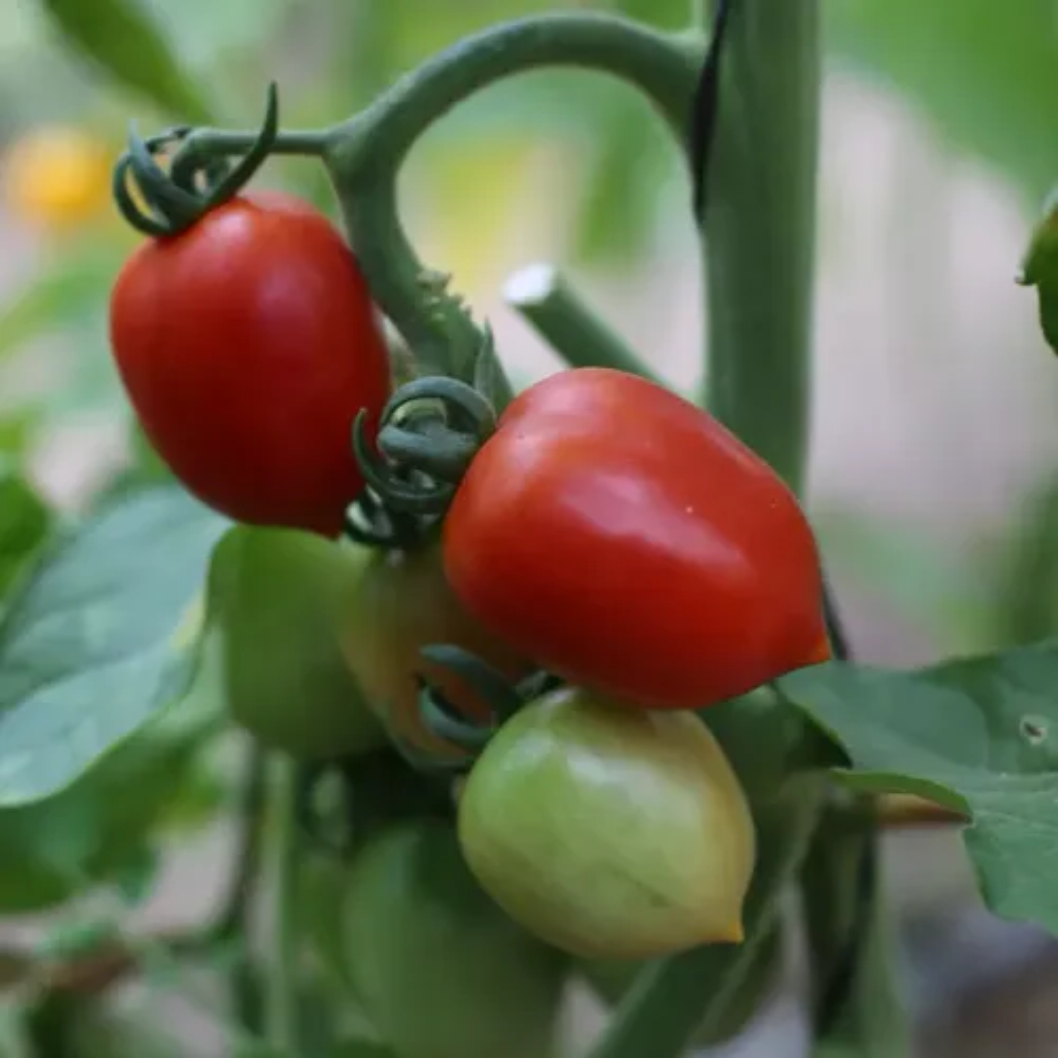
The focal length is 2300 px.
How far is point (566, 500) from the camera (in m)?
0.26
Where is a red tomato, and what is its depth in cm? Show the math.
Pixel: (635, 546)
Edges: (475, 458), (826, 657)
Size in the image = sqrt((826 - 475)**2 + (657 - 458)**2) = 403 px
Actual size ~ 4.6 cm
Depth = focal length * actual size / size in the image = 2300 * 4.6 / 403 = 26.3 cm
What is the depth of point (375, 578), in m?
0.31
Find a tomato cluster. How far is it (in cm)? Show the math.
Pixel: (500, 585)
Edges: (214, 210), (671, 946)
Size in the image = sqrt((671 - 214)**2 + (946 - 210)**2) = 866 px
Actual size ~ 10.3 cm
Depth = focal length * actual size / size in the image = 2300 * 10.3 / 866 = 27.4 cm
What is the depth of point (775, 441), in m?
0.33
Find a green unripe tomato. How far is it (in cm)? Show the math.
Pixel: (610, 828)
Edges: (475, 764), (745, 891)
Size in the image = sqrt((745 - 475)**2 + (891 - 764)**2) = 298 px
Actual size ~ 3.5 cm
Depth = focal length * actual size / size in the image = 2300 * 3.5 / 298 = 27.0 cm
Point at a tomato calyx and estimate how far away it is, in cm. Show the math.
Pixel: (185, 176)
Edges: (117, 206), (278, 134)
Size in the image = sqrt((278 - 117)**2 + (206 - 134)**2) = 176 px
Actual size ~ 2.1 cm
Depth = focal length * actual size / size in the image = 2300 * 2.1 / 176 = 27.4 cm
